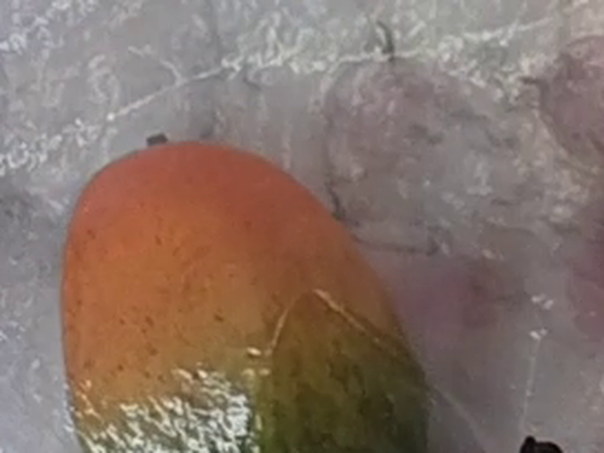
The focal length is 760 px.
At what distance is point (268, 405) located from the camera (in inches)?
4.39

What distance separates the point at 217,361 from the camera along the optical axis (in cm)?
11.4

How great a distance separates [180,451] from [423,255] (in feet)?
0.225

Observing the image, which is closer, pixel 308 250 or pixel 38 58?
pixel 308 250

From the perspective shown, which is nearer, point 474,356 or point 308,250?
point 308,250

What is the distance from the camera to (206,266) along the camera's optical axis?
4.68 inches

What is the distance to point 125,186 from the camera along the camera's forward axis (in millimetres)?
129

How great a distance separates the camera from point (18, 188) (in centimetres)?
18.1

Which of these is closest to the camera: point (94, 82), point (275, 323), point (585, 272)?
point (275, 323)

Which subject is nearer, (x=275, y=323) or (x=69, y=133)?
(x=275, y=323)

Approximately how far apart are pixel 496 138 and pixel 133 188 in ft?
0.241

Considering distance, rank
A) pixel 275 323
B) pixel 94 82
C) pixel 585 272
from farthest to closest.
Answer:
pixel 94 82
pixel 585 272
pixel 275 323

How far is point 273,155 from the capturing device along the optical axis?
16.4 centimetres

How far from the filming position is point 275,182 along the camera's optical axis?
0.132m

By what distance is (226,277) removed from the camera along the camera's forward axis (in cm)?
11.8

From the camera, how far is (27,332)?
18.2 cm

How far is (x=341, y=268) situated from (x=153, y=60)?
0.075 metres

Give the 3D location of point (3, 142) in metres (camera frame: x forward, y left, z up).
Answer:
(0.182, 0.076, 0.019)

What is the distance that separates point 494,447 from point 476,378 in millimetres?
16

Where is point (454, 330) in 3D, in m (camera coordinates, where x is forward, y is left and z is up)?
(0.156, -0.031, -0.022)

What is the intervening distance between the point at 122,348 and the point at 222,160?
3.7 cm

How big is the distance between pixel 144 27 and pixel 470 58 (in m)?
0.075

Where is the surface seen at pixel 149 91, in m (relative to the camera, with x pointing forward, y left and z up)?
(0.171, 0.035, 0.030)
